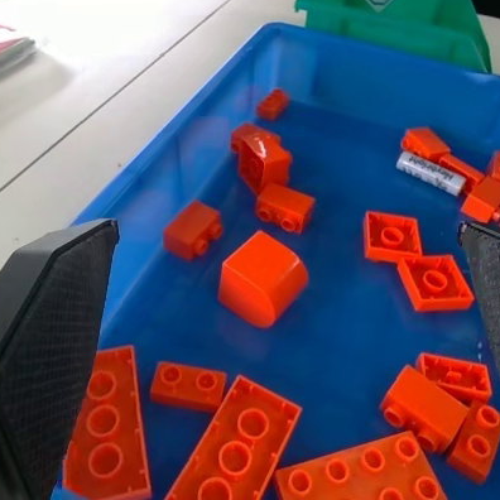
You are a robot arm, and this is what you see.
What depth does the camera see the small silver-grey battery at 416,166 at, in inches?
13 inches
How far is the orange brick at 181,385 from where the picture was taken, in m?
0.21 metres
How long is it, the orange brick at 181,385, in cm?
3 centimetres
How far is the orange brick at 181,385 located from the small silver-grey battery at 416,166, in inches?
8 inches
